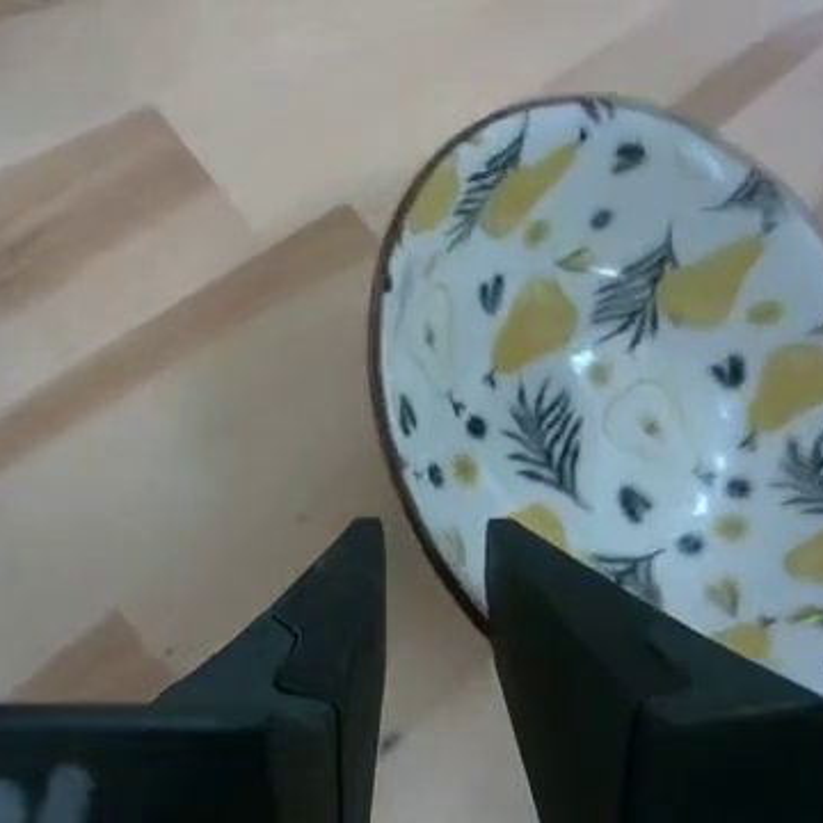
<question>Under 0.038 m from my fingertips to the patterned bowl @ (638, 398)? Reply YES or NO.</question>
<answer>NO</answer>
